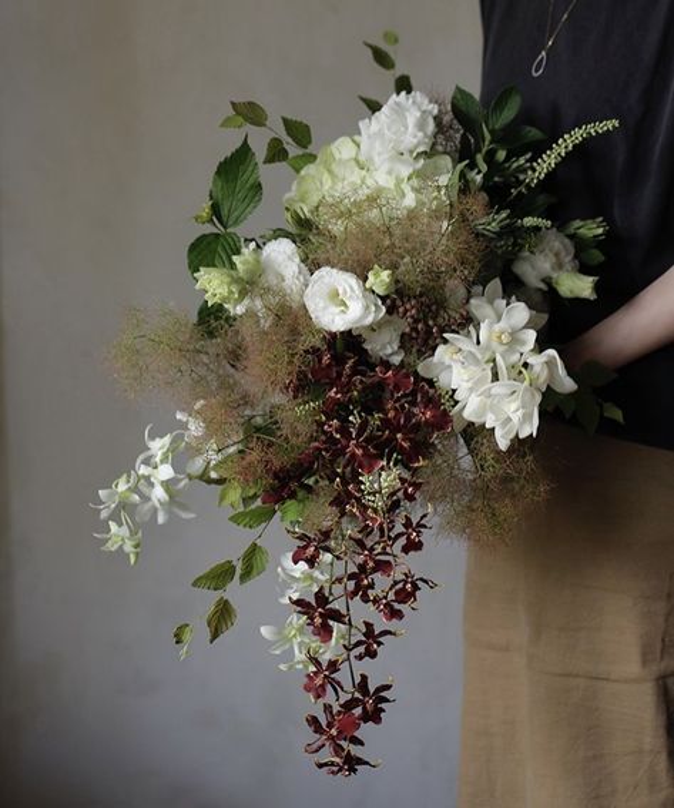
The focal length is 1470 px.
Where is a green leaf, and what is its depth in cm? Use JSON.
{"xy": [237, 187], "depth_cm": 125.3}
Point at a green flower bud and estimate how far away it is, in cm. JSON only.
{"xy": [221, 287], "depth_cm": 117.2}
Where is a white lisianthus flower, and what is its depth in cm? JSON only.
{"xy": [398, 134], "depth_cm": 123.3}
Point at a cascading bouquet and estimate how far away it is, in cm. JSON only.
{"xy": [365, 368], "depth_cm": 116.8}
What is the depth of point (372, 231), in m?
1.176
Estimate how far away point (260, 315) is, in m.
1.181
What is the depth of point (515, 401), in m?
1.102
